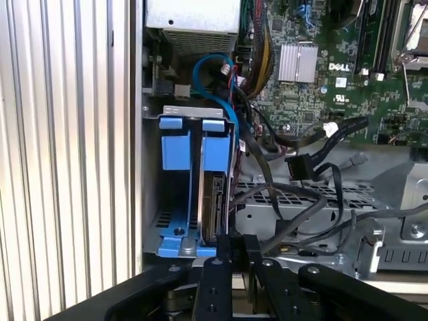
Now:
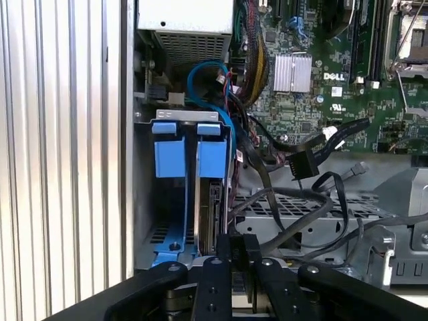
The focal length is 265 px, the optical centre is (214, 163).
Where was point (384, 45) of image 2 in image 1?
[393, 36]
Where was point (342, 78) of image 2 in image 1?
[347, 69]
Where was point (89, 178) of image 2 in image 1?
[97, 161]
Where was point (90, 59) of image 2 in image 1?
[96, 43]
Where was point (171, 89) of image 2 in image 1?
[177, 81]
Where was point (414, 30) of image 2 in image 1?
[424, 20]
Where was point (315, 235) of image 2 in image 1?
[311, 223]
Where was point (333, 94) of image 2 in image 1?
[337, 85]
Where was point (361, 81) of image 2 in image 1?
[366, 73]
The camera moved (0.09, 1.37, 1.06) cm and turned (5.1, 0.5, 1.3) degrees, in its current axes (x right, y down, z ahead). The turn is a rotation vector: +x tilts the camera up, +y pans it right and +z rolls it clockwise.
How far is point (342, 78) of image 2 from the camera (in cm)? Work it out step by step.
Same point in image 1: (347, 69)
Lens distortion: small
Corrected for the turn = (347, 69) rotated by (-5.1, -0.5, -1.3) degrees = (339, 92)
Disparity in y = 92 - 78 = 14 px
Pixels from centre = 92 - 163 = -71 px
Depth = (focal length × move down - pixels from centre × move ahead) / disparity = (265 × 1.37 - (-71) × 1.06) / 14 = (363.05 - (-75.26)) / 14 = 438.31 / 14 = 31.3 cm
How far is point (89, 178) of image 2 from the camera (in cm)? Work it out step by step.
Same point in image 1: (97, 161)
Lens distortion: small
Corrected for the turn = (97, 161) rotated by (-5.1, -0.5, -1.3) degrees = (94, 187)
Disparity in y = 187 - 178 = 9 px, too small to triangulate
Depth by eye ≈ 34.6 cm
